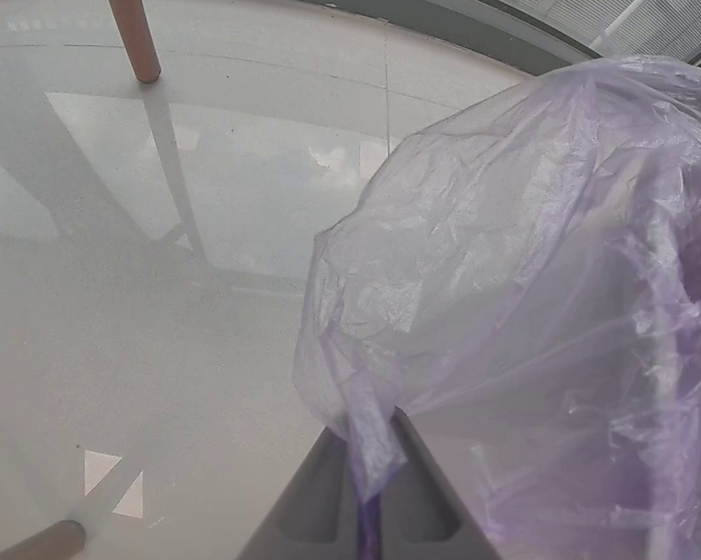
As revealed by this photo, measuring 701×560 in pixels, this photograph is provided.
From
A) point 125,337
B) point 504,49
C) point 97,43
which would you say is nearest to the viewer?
point 125,337

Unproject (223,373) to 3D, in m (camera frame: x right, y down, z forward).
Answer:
(-0.094, 0.071, 0.242)

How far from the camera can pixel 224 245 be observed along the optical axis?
0.861 feet

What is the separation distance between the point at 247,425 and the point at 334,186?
21.3 centimetres

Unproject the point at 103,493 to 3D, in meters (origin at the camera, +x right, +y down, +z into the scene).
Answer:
(-0.181, 0.164, 0.197)

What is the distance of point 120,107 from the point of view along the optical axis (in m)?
0.260

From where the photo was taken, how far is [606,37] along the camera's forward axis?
0.406 m

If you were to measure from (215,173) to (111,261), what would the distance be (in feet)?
0.372

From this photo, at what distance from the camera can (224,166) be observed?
10.89 inches

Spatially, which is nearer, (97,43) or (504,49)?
(97,43)

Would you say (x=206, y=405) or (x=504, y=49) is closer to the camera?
(x=206, y=405)

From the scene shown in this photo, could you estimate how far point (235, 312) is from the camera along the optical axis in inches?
10.00

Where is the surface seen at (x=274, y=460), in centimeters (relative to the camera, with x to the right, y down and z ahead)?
(-5.6, 13.6, 23.7)

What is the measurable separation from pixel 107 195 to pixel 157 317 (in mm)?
114

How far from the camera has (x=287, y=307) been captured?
0.872 feet

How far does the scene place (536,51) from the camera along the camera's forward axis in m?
0.398

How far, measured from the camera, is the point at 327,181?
0.985ft

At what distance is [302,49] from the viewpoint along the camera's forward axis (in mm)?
330

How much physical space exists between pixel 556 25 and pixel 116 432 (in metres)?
0.771

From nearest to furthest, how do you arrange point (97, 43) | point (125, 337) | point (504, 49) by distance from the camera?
point (125, 337)
point (97, 43)
point (504, 49)

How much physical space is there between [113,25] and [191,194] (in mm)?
257

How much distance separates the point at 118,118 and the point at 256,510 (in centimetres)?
35.6

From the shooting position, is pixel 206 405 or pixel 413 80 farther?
pixel 413 80
